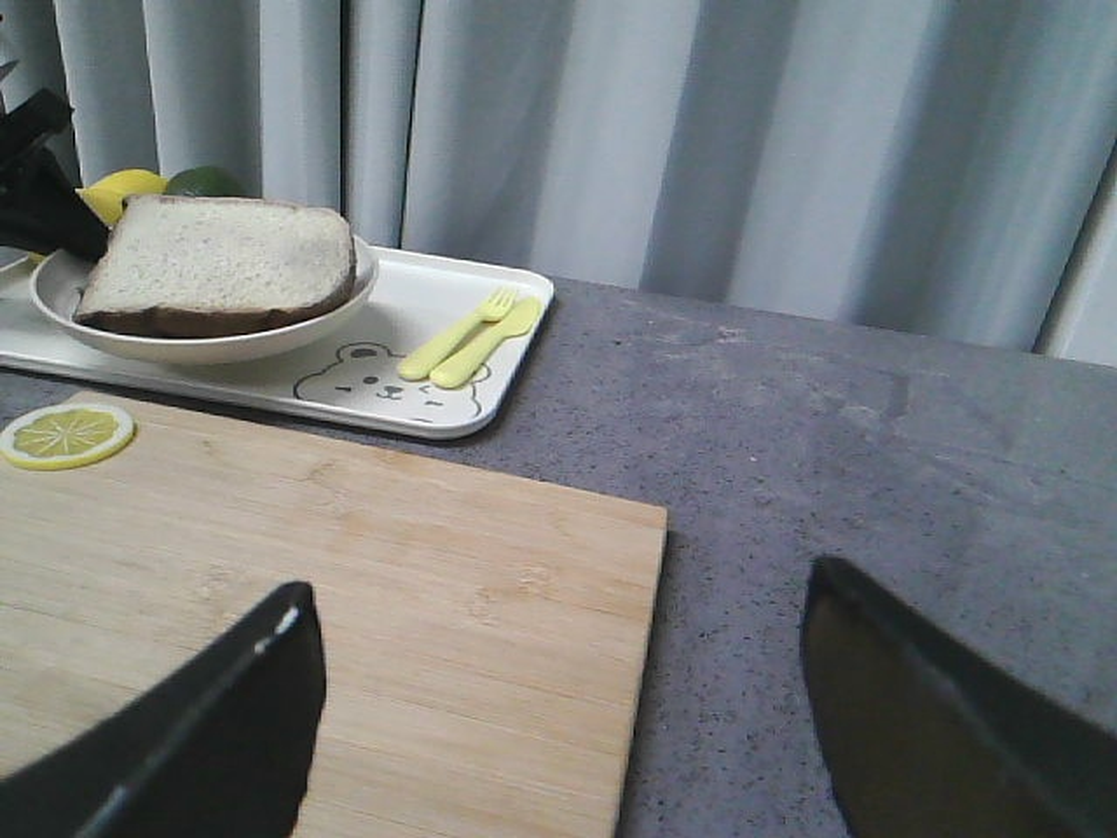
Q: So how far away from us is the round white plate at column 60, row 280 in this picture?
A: 0.541 m
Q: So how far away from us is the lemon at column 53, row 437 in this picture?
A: 0.420 m
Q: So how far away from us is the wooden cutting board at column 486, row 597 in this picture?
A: 0.358 m
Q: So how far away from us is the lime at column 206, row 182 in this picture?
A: 0.671 m
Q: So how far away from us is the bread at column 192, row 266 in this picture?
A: 0.522 m
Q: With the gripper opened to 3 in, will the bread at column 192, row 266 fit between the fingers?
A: no
